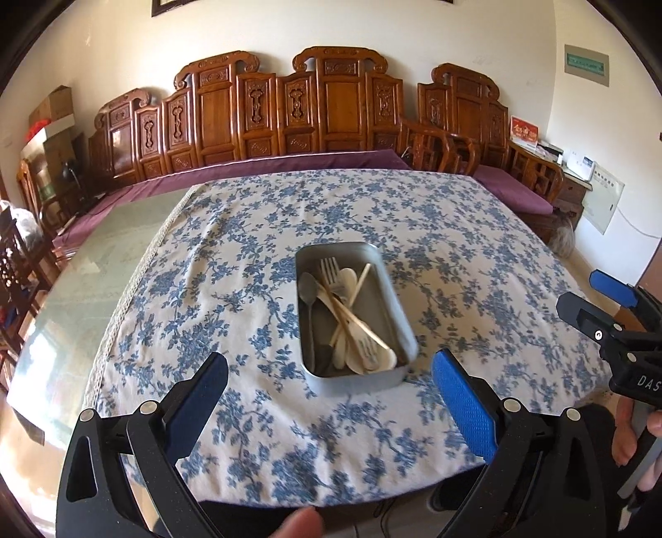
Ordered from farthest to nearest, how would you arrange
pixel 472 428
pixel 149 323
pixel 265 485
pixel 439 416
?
pixel 149 323 → pixel 439 416 → pixel 265 485 → pixel 472 428

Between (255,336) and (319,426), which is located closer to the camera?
(319,426)

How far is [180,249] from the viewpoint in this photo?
460mm

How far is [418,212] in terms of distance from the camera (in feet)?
1.855

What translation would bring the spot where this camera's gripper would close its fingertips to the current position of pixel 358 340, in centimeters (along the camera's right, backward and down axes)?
(3.2, -15.8, 3.4)

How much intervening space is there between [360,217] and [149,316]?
45.6cm

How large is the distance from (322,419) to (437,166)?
1066 millimetres

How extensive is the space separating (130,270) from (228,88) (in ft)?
3.967

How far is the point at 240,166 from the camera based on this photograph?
111.9 centimetres

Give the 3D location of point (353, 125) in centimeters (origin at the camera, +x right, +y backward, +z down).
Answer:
(12.3, -120.8, -86.0)

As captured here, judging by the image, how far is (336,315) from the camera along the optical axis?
12.49 inches

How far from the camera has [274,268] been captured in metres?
0.420

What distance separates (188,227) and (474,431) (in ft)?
2.036

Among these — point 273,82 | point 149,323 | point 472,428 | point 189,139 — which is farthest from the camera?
point 189,139

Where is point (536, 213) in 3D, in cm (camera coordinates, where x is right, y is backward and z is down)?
(102.7, -93.2, -34.1)

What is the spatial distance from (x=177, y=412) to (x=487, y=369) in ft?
1.129

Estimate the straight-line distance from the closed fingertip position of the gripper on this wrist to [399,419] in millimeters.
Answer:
179

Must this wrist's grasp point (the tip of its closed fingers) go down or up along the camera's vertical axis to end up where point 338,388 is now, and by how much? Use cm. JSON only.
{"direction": "down", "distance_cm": 7.5}

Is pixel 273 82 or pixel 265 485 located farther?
pixel 273 82

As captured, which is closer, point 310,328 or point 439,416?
point 439,416

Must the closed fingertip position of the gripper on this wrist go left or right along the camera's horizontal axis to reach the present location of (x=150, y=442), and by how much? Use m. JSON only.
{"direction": "left", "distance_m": 0.052}

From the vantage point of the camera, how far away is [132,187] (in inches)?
44.08

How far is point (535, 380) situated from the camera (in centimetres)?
25.5

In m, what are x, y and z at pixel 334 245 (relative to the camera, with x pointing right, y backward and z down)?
(0.006, -0.380, -0.055)

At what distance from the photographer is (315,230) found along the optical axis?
0.494 metres

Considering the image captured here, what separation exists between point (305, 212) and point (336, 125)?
3.154 ft

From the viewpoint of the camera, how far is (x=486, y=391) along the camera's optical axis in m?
0.076
